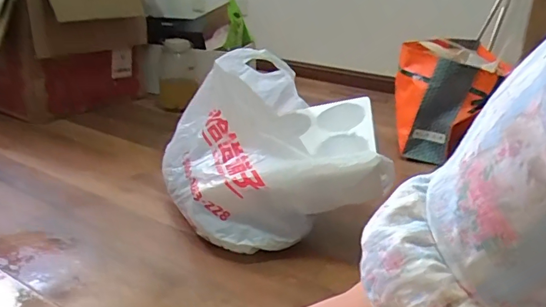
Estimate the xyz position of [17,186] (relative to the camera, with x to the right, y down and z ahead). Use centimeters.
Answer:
(-60.4, 7.9, 109.8)

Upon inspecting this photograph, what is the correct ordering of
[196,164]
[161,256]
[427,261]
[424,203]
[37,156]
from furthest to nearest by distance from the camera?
1. [37,156]
2. [196,164]
3. [161,256]
4. [424,203]
5. [427,261]

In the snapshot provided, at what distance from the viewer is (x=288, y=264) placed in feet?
2.938

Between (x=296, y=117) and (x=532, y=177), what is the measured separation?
0.900 meters

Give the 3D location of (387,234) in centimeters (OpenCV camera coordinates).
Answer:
(5.3, 3.8, 21.5)

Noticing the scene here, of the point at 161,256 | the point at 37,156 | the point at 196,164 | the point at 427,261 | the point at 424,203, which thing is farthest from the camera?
the point at 37,156

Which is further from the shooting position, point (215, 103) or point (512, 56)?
point (512, 56)

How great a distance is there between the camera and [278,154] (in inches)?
35.25

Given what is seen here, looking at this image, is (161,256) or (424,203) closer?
(424,203)

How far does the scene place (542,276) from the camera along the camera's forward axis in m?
0.177

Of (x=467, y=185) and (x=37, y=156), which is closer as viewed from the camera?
(x=467, y=185)

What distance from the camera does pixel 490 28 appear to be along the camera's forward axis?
1710 mm

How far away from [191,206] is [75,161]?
19.98 inches

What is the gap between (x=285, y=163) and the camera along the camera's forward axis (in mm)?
891

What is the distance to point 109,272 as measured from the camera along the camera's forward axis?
2.732 feet

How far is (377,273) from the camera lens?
21.2 cm

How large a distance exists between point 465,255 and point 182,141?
93.6 centimetres

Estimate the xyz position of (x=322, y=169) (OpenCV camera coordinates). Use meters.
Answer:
(0.093, 0.031, 0.881)

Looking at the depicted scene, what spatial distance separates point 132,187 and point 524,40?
1210 mm

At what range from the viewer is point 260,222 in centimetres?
92.8

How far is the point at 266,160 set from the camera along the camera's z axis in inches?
36.12

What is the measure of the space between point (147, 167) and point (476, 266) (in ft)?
3.690

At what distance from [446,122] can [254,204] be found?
759 millimetres
